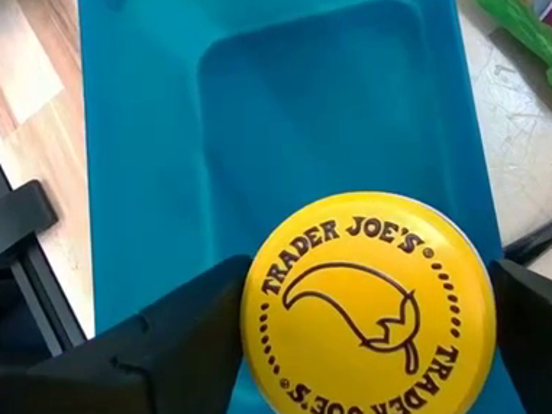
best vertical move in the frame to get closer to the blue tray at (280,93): up
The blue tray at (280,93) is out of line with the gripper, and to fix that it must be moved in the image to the right.
